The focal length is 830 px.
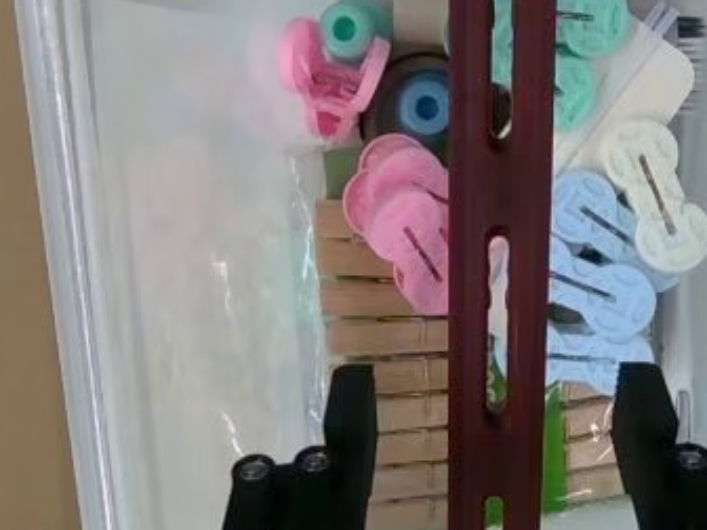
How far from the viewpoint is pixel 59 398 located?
417 mm

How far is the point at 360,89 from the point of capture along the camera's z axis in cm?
27.0

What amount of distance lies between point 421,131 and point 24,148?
209 mm

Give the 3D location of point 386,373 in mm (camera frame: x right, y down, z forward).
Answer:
(12, 40, 304)

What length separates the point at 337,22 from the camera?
268 mm

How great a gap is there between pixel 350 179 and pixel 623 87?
0.10 m

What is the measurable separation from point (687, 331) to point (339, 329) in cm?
13.4

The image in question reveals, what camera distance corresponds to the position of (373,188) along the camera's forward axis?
0.26 metres

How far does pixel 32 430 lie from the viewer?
0.42 metres

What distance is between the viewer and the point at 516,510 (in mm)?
163

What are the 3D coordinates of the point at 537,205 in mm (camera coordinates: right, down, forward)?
(35, -11, 156)

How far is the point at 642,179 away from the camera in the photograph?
27.0 centimetres

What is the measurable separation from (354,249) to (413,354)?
45 mm

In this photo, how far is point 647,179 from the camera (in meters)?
0.27

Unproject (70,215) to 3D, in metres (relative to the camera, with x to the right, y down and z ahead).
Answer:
(-0.062, -0.011, 0.191)

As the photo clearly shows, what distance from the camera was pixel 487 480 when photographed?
6.40 inches
